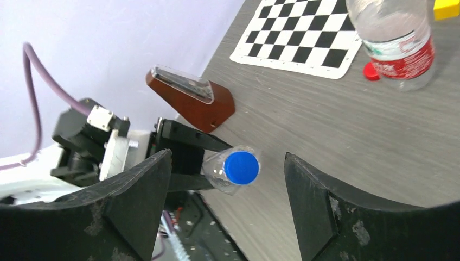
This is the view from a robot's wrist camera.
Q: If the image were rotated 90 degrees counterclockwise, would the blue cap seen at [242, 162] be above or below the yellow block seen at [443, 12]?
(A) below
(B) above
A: (A)
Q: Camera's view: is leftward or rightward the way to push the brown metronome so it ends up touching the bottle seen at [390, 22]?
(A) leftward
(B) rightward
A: (B)
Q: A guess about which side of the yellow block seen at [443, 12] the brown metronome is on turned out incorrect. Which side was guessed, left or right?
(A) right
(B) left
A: (A)
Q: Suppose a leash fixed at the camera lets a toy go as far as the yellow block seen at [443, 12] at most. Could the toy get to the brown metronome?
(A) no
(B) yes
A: (A)
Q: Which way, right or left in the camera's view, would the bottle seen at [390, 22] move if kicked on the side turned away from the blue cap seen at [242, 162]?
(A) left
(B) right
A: (A)
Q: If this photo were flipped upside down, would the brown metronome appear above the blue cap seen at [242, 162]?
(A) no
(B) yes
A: (A)
